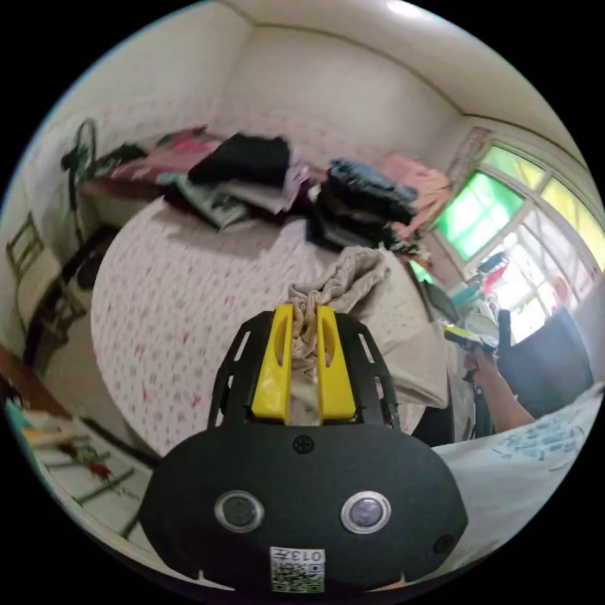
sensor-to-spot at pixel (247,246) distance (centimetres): 45.0
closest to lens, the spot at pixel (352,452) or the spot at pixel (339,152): spot at pixel (352,452)
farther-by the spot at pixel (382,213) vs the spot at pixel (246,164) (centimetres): 16.1
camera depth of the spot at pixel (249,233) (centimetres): 48.3
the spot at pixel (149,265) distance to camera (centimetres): 29.8
